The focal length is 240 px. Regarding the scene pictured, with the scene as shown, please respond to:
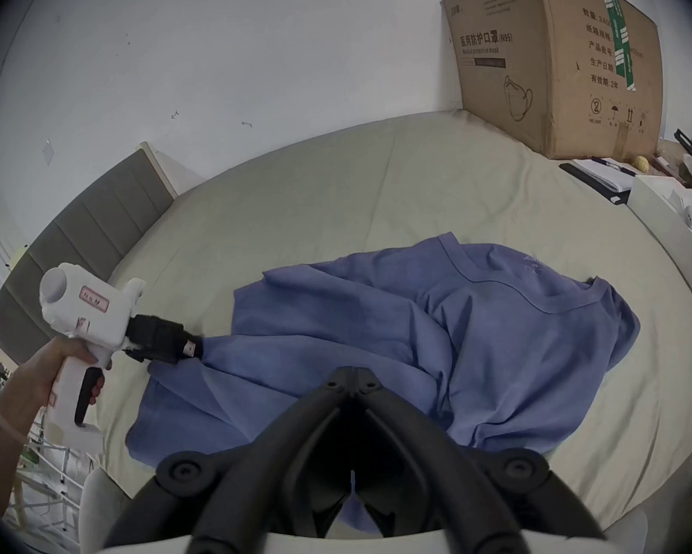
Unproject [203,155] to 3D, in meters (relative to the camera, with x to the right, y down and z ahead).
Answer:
(-0.706, -0.589, 0.963)

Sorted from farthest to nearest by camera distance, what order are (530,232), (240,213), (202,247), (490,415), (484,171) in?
(240,213) → (202,247) → (484,171) → (530,232) → (490,415)

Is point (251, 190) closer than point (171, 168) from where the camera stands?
Yes

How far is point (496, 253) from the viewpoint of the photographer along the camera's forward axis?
0.706 ft

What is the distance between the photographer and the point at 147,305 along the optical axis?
15.78 inches

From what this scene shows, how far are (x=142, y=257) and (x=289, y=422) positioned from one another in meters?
0.861

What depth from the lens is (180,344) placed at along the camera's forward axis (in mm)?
241

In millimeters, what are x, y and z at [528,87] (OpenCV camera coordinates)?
(423, -434, 334)

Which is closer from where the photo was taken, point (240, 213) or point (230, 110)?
point (240, 213)

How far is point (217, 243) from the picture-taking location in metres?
0.467

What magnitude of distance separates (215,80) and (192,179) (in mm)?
535

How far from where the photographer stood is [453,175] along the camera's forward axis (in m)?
0.396

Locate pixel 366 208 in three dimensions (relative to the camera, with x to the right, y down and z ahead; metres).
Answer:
(0.034, -0.113, 0.389)

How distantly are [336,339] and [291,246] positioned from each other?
0.657 ft

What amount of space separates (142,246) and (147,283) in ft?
1.310

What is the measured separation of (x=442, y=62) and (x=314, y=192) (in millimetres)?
812

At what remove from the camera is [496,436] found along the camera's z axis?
0.420ft

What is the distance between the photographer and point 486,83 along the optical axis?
509 mm

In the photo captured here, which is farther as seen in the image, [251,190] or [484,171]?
[251,190]

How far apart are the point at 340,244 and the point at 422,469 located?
309 mm

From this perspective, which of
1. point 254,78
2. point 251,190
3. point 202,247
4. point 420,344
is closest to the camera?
point 420,344

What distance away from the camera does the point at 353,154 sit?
1.962ft

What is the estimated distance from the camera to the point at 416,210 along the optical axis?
349 mm
